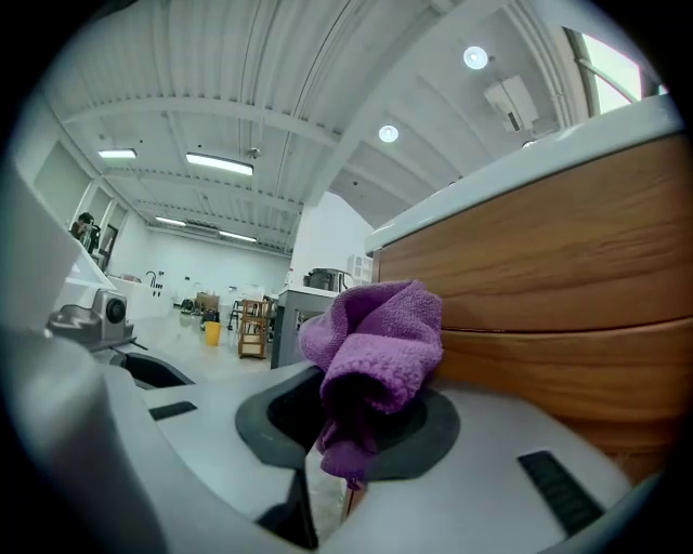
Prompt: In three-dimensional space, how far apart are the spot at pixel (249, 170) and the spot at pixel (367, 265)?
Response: About 10.8 feet, straight-line.

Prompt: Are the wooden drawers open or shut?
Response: The wooden drawers are shut.

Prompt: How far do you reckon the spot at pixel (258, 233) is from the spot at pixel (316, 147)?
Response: approx 11.7 feet

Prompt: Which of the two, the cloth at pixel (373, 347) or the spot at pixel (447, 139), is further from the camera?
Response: I think the spot at pixel (447, 139).

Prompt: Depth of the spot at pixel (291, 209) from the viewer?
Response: Approximately 11.6 feet.

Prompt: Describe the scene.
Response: This is a wide fisheye view of a large, bright room with white walls and a white, beamed ceiling fitted with lights. A grey gripper with dark pads is in the foreground with a purple cloth, beside a wood-fronted unit with a white top. Farther back are a grey table, a wooden rack and a yellow bin.

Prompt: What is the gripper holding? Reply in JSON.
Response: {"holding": "purple cloth"}

